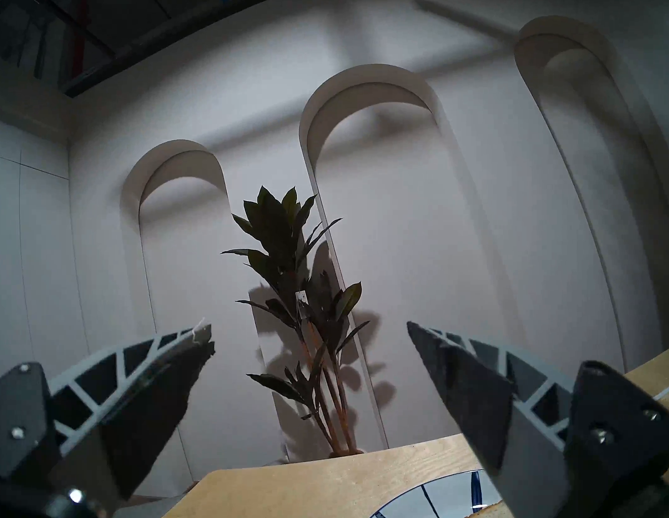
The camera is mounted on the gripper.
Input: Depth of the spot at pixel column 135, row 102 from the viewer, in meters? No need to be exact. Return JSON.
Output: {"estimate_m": 1.84}
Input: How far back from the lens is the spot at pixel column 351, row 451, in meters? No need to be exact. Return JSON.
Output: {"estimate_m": 1.41}
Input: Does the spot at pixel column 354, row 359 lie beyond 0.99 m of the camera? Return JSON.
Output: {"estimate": true}
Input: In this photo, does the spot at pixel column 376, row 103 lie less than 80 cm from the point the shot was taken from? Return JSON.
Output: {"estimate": false}
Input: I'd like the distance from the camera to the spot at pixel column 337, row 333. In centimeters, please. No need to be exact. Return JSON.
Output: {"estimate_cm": 146}
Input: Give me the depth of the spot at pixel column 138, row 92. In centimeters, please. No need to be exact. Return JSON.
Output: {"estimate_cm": 185}
